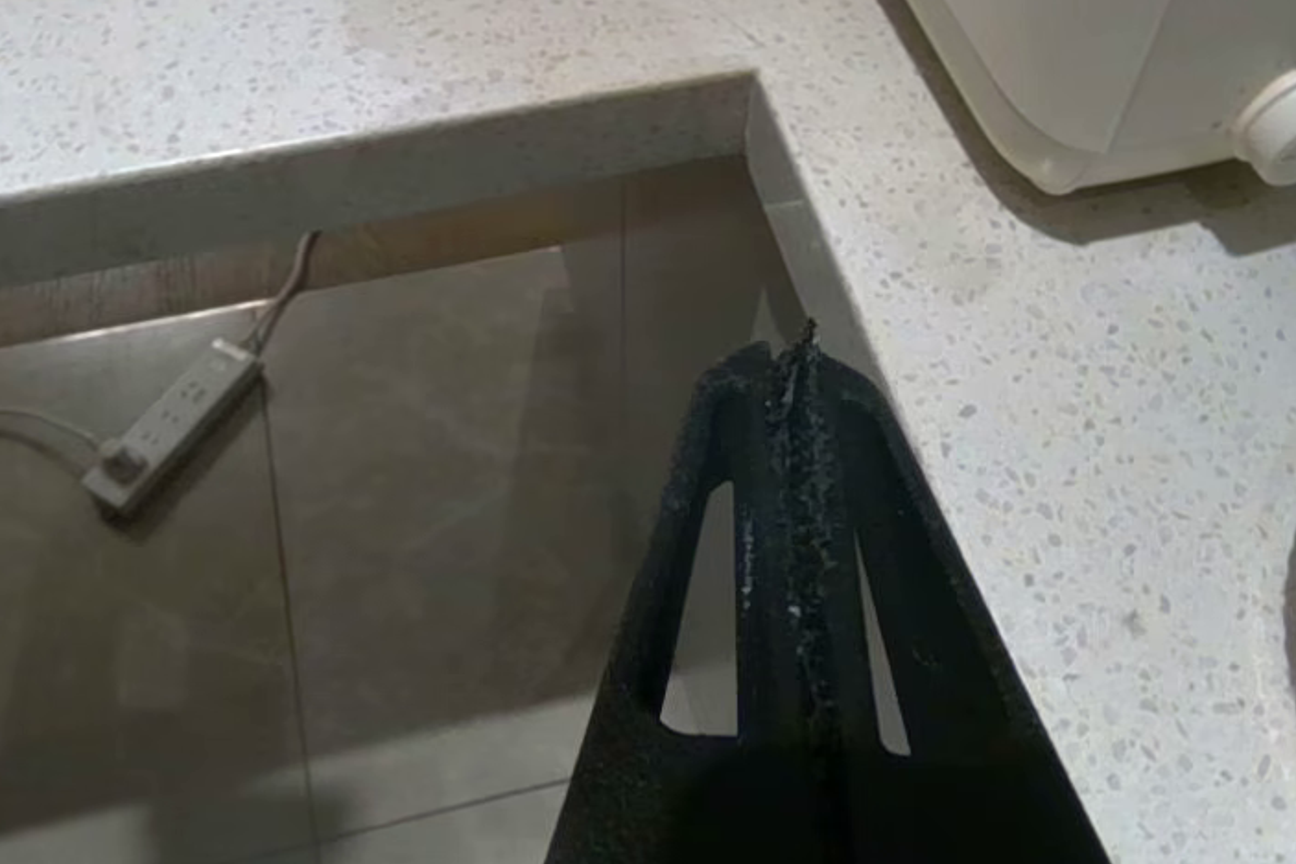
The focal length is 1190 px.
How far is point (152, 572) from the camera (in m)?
1.19
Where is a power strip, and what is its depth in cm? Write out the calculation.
Location: (150, 450)
Endpoints: (98, 503), (241, 346)
Size in the image = √((241 - 98)² + (503 - 346)²) = 212 px
True size ≈ 21.9 cm
Distance from the camera = focal length × true size / size in the image = 1190 × 21.9 / 212 = 122.9 cm
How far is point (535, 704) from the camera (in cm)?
114.4
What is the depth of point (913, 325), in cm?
32.2
